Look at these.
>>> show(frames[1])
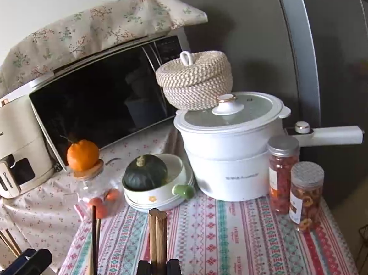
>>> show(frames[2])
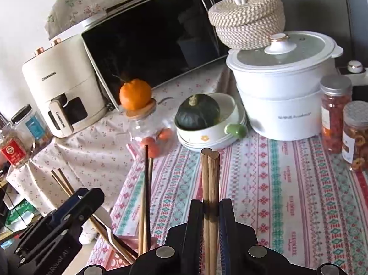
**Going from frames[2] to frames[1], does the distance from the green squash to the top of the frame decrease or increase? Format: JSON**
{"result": "increase"}

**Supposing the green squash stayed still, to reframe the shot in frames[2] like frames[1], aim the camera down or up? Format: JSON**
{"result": "up"}

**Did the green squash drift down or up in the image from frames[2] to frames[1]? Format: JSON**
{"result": "down"}

